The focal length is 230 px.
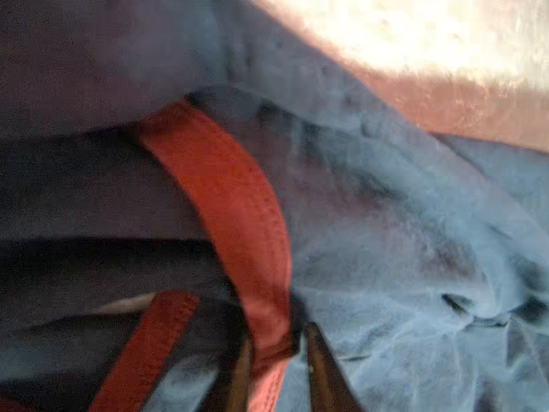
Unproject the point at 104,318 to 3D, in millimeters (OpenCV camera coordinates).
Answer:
(-63, 39, 88)

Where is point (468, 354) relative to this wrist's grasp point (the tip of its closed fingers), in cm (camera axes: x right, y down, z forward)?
(14.0, 5.1, 7.1)

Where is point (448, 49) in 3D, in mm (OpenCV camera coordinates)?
(103, -86, 133)

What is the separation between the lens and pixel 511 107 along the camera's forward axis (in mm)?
165

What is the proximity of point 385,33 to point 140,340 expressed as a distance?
0.170m

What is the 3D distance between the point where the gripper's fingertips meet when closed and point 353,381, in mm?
78

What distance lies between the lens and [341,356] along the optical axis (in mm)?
129

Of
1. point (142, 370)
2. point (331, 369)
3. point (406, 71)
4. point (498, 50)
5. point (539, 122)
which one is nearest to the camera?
point (331, 369)

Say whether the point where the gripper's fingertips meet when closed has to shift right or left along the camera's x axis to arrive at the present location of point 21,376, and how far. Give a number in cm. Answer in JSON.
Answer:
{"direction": "left", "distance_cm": 8.6}

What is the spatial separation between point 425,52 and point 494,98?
0.076 meters

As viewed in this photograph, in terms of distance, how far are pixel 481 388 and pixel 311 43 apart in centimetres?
25.1

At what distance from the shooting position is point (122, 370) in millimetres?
88

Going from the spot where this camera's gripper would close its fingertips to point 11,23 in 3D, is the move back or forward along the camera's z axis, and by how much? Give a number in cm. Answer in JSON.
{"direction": "back", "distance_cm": 2.8}

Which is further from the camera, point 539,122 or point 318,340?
point 539,122

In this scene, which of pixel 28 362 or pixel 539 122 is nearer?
pixel 28 362

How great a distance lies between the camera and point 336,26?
0.339ft

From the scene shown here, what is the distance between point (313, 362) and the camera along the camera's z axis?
0.075 meters

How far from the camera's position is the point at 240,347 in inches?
3.13

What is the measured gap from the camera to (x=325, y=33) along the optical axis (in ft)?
0.334

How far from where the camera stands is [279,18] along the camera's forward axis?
0.306 feet

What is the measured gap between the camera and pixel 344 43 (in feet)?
0.348

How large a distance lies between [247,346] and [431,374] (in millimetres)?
144

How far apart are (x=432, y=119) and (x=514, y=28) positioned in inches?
3.81

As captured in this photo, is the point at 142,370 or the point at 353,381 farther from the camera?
the point at 353,381

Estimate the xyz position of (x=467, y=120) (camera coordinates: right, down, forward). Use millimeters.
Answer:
(127, -53, 149)

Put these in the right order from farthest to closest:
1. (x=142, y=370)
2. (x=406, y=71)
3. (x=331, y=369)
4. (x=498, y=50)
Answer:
(x=498, y=50) → (x=406, y=71) → (x=142, y=370) → (x=331, y=369)

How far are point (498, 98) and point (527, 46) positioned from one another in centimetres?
4.6
